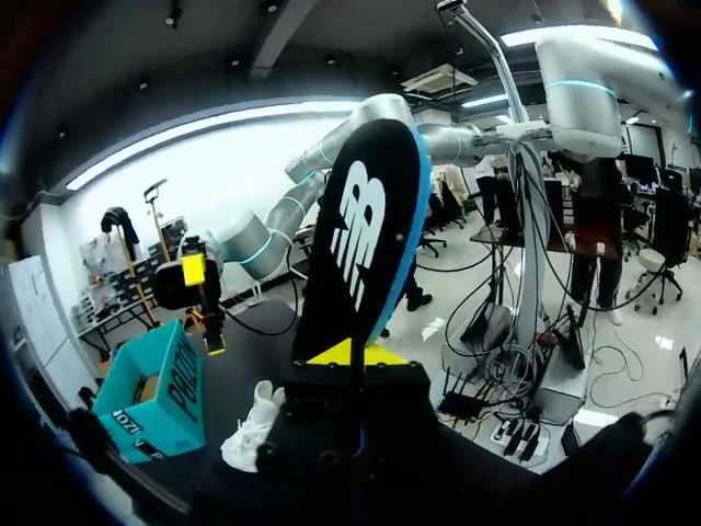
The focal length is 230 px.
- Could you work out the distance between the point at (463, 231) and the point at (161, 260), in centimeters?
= 458
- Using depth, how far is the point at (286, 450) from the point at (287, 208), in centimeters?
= 58
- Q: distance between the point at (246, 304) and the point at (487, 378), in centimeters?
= 309
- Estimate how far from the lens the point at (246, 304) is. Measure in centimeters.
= 304
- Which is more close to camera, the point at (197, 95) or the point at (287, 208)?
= point at (287, 208)
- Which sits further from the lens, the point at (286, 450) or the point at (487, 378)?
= point at (487, 378)
